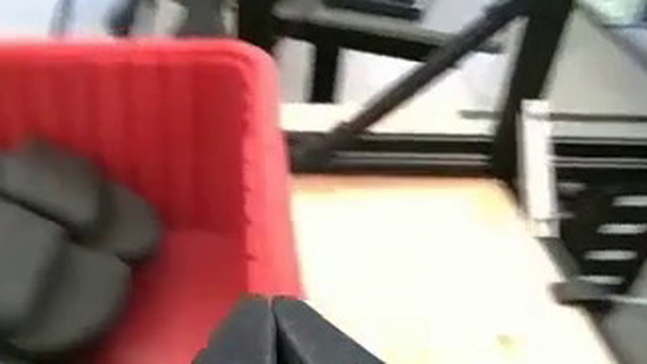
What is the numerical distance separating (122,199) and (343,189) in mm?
285

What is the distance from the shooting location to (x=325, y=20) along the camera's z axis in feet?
3.473

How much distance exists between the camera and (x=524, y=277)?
687 millimetres

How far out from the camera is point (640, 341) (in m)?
1.825

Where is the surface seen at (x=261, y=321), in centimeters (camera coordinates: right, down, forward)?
(-0.9, 2.0, 9.2)

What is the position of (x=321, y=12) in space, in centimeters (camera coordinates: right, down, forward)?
(-0.7, -27.4, 107.0)

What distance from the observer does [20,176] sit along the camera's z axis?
497 mm

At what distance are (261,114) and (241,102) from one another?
0.104 m

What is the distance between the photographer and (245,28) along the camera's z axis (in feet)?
3.652

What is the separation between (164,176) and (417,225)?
0.942ft

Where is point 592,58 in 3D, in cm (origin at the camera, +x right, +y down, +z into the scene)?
(142.4, -66.4, 379.2)

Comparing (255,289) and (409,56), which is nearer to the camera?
(255,289)

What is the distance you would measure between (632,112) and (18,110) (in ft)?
10.400

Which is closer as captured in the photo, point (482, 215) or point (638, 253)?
point (482, 215)

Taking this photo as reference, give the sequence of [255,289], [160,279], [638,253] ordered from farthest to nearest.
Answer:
[638,253], [160,279], [255,289]

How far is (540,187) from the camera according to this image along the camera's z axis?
765 mm

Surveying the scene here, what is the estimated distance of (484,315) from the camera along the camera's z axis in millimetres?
632

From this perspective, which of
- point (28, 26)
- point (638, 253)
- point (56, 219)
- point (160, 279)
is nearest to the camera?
point (56, 219)

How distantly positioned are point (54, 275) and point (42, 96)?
17.9cm

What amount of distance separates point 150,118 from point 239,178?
0.339 feet

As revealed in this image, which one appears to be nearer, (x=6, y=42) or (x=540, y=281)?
(x=6, y=42)

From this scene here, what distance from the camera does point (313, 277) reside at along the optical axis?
642mm

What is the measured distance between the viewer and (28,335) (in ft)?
1.383
